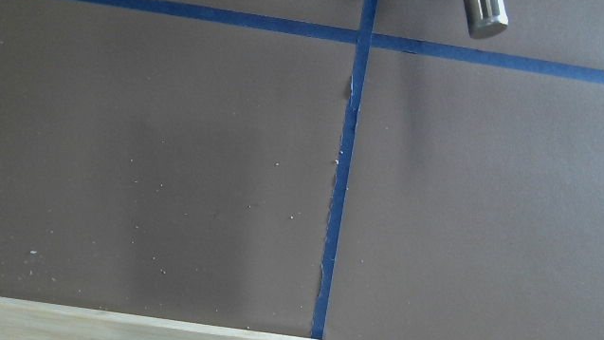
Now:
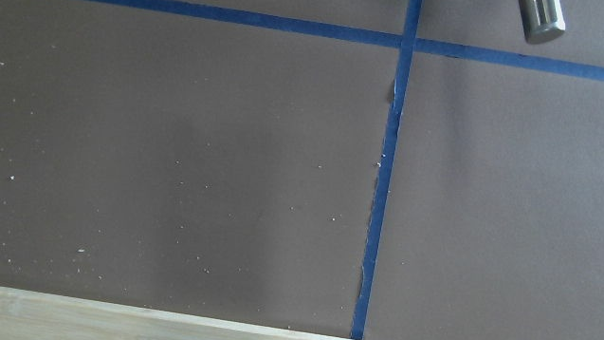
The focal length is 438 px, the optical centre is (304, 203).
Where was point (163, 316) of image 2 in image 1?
[118, 318]
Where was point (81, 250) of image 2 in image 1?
[33, 251]
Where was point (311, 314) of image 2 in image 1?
[270, 314]
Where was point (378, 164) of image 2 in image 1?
[336, 161]
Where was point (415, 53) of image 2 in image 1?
[372, 49]
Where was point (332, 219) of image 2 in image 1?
[290, 218]
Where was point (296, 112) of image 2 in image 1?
[252, 109]
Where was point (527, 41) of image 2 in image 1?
[471, 35]
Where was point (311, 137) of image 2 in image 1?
[268, 134]
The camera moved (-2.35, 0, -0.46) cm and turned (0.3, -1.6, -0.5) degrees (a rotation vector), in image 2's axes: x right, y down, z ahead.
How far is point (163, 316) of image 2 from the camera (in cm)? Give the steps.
Match in image 1: (118, 318)
Lens distortion: small
Without the rotation = (118, 318) rotated by (-0.3, 1.6, 0.5) degrees = (131, 318)
Disparity in x = 131 - 163 = -32 px
Pixels from centre = 131 - 304 = -173 px
Depth = (focal length * move right - pixels from centre * move ahead) / disparity = (438 * (-2.35) - (-173) * (-0.46)) / (-32) = (-1029.3 - 79.58) / (-32) = -1108.88 / (-32) = 34.7 cm
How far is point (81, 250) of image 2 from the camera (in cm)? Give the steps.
Match in image 1: (33, 251)
Lens distortion: small
Without the rotation = (33, 251) rotated by (-0.3, 1.6, 0.5) degrees = (49, 250)
Disparity in x = 49 - 81 = -32 px
Pixels from centre = 49 - 304 = -255 px
Depth = (focal length * move right - pixels from centre * move ahead) / disparity = (438 * (-2.35) - (-255) * (-0.46)) / (-32) = (-1029.3 - 117.3) / (-32) = -1146.6 / (-32) = 35.8 cm
